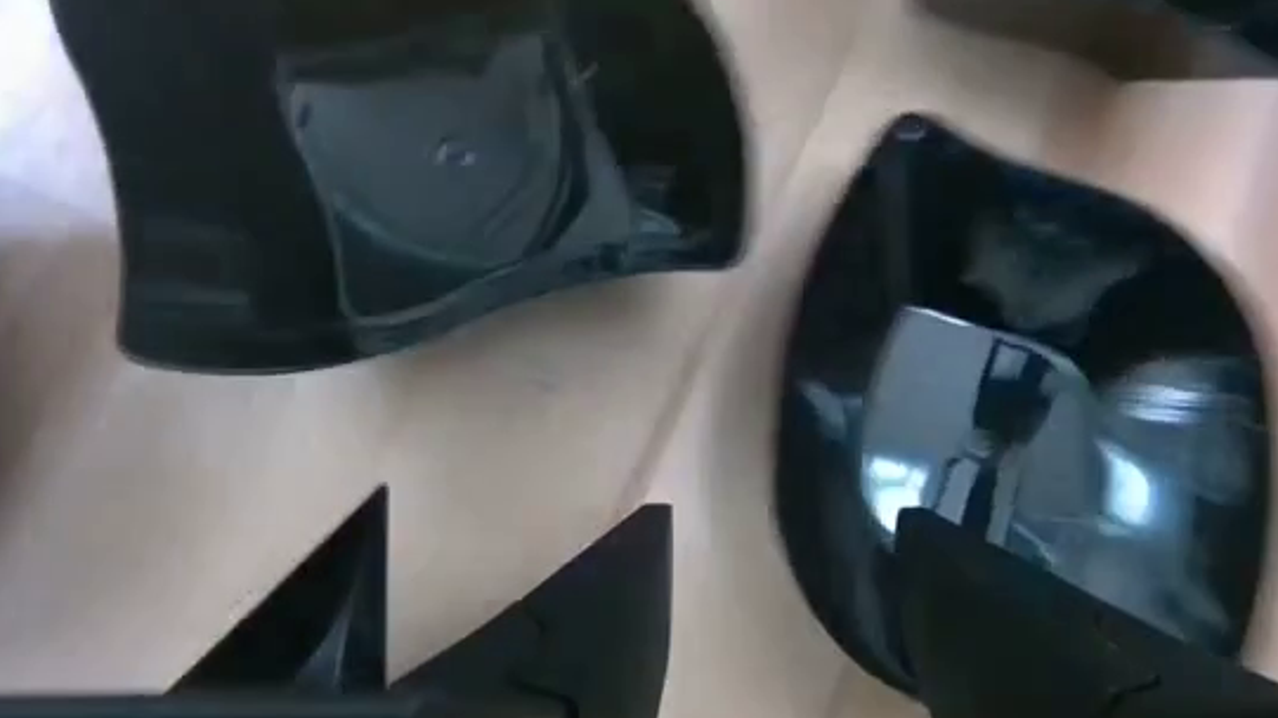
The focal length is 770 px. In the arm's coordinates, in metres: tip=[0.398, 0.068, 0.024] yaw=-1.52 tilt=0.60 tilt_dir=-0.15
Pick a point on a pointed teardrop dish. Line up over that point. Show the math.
Pointed teardrop dish: pixel (1031, 426)
Where the gripper would land: (754, 548)
Offset right in the image ≈ 0.047 m
Offset up in the image ≈ 0.021 m
Image right, in the arm's axes = (cos(yaw), sin(yaw)) = (cos(-1.52), sin(-1.52)) = (0.051, -0.999)
Image up, in the arm's axes = (-sin(yaw), cos(yaw)) = (0.999, 0.051)
Move = offset right × image right + offset up × image up = 0.047 × (0.051, -0.999) + 0.021 × (0.999, 0.051) = (0.023, -0.046) m
Target = tip + move = (0.398, 0.068) + (0.023, -0.046) = (0.421, 0.022) m
Length of the move = √(0.023² + (-0.046)²) = 0.051 m
Lined up before the move (within 0.02 m)? 0.051 ≥ 0.02, so no
